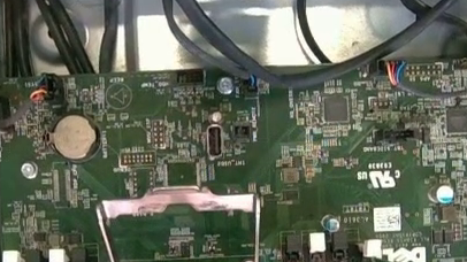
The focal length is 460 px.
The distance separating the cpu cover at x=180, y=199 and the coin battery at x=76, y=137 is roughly 0.056 metres.
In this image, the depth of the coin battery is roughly 0.210 metres.
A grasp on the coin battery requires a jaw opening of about 0.021 metres.
